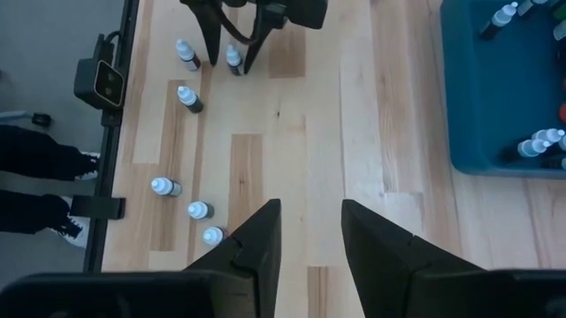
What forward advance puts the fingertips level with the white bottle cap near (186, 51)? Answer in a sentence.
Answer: In the gripper's forward direction, the gap from the tips to the white bottle cap near (186, 51) measures 10.5 inches.
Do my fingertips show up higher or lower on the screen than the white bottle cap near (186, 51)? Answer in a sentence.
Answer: In the photo, the fingertips appear lower than the white bottle cap near (186, 51).
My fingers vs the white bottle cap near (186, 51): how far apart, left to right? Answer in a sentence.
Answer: The arm's lateral step to align the jaws with the white bottle cap near (186, 51) is 5.0 inches to the left.
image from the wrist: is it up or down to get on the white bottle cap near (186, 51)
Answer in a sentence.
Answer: To aim directly at the white bottle cap near (186, 51), the end effector must shift, in its own camera frame, up.
